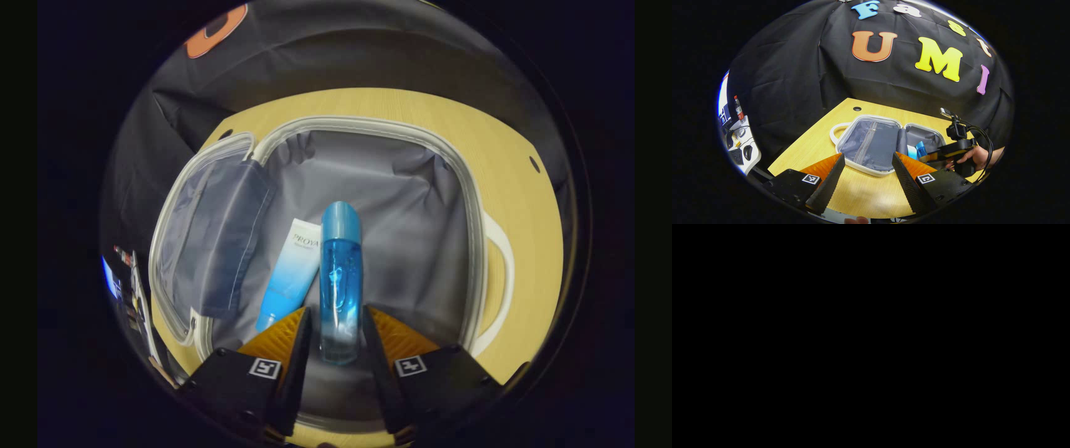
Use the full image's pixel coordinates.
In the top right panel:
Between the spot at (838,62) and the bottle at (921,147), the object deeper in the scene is the spot at (838,62).
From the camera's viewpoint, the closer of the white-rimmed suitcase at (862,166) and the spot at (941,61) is the white-rimmed suitcase at (862,166).
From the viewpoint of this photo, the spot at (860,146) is 30 cm away.
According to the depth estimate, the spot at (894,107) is 69 cm from the camera.
